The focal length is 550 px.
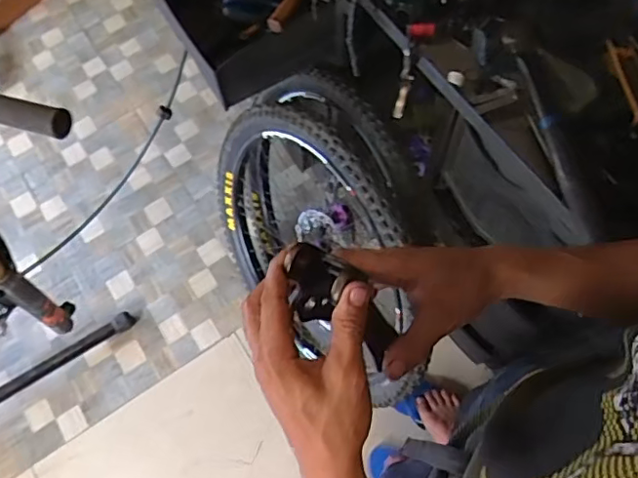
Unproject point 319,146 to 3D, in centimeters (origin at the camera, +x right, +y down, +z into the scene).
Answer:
(0.1, -16.7, 98.9)

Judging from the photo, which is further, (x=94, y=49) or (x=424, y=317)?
(x=94, y=49)

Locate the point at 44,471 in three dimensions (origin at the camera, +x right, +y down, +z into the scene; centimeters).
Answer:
(-68.5, 57.9, 140.5)

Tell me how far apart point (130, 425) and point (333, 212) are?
2.472 ft

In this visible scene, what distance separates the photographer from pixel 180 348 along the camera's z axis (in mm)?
1481

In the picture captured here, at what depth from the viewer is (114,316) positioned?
150.7cm

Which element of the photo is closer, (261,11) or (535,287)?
(535,287)

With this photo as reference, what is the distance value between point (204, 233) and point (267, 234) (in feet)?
0.784

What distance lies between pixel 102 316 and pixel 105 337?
8.5 cm

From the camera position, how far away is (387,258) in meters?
0.454

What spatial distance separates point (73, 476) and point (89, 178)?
0.828 meters

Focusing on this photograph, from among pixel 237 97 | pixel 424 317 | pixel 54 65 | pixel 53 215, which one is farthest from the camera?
pixel 54 65

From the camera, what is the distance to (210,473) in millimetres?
1395

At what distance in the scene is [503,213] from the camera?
81.2 centimetres

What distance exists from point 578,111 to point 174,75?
1.389m

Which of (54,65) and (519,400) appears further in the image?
(54,65)

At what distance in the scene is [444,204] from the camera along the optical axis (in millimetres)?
969

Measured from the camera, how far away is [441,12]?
0.744 meters

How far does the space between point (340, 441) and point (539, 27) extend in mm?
631

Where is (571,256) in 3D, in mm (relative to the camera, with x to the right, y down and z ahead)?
(207, 14, 456)

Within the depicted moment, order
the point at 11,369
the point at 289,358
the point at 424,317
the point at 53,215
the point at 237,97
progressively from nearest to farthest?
the point at 289,358 < the point at 424,317 < the point at 237,97 < the point at 11,369 < the point at 53,215

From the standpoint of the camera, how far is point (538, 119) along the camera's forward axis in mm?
710

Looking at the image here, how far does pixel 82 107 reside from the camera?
5.896 ft
